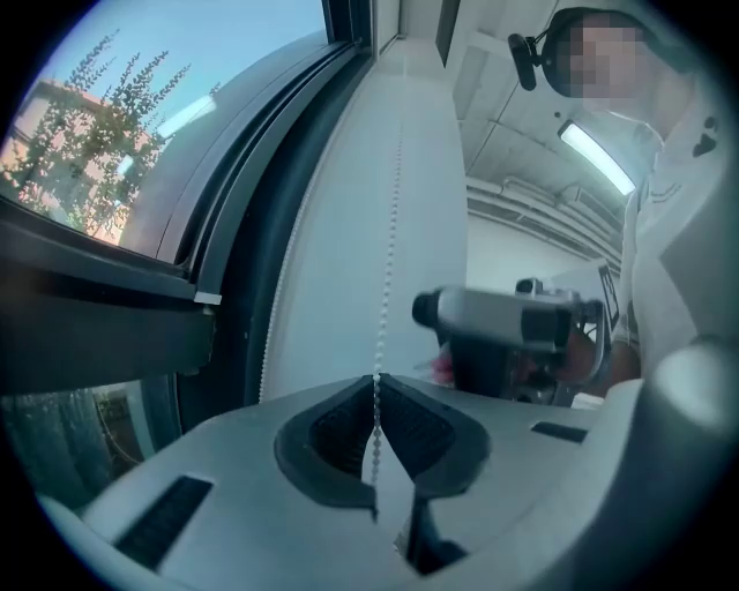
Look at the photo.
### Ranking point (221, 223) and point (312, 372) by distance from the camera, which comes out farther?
point (312, 372)

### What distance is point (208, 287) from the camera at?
roughly 13.2 centimetres

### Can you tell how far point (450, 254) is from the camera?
roughly 19.4 centimetres

